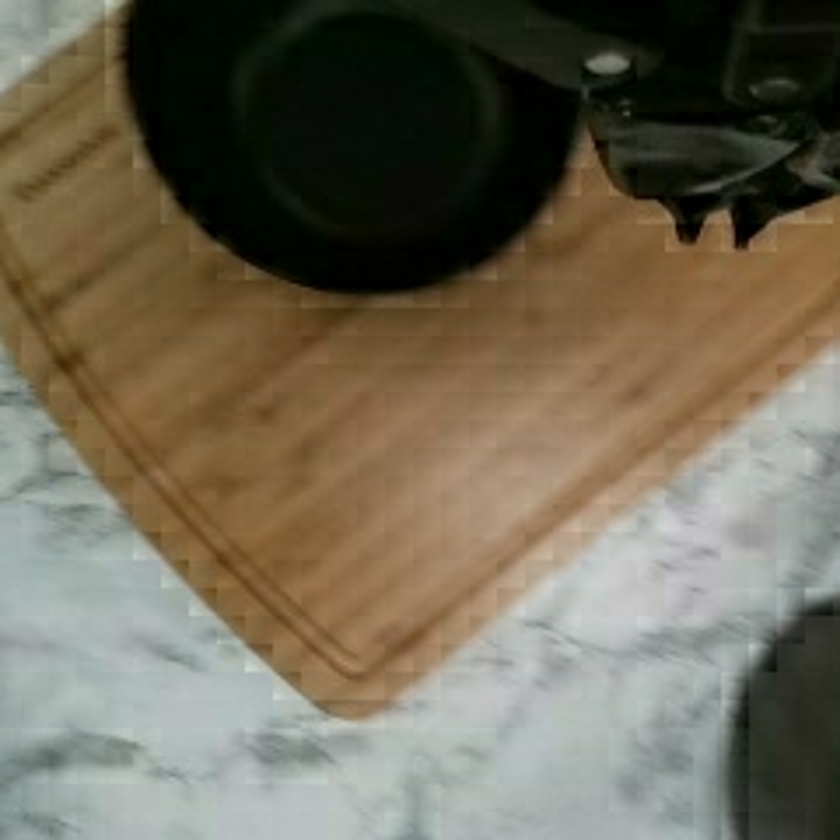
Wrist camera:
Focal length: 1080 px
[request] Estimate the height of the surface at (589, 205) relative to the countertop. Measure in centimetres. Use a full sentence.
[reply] The surface at (589, 205) is 1.8 cm above the countertop.
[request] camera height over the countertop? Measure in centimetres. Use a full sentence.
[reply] The lens's height over the countertop is 47.1 cm.
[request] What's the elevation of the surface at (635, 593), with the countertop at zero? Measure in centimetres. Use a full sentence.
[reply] The surface at (635, 593) is 0.0 cm above the countertop.
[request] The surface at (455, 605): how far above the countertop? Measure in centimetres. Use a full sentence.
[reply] Measured up from the countertop, the surface at (455, 605) is at 1.9 cm.
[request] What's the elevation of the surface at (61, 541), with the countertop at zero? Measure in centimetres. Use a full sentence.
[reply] The surface at (61, 541) is 0.0 cm above the countertop.
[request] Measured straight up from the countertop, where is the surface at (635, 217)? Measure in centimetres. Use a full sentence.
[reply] Measured up from the countertop, the surface at (635, 217) is at 1.8 cm.
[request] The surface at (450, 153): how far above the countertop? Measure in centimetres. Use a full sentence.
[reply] The surface at (450, 153) is 2.3 cm above the countertop.
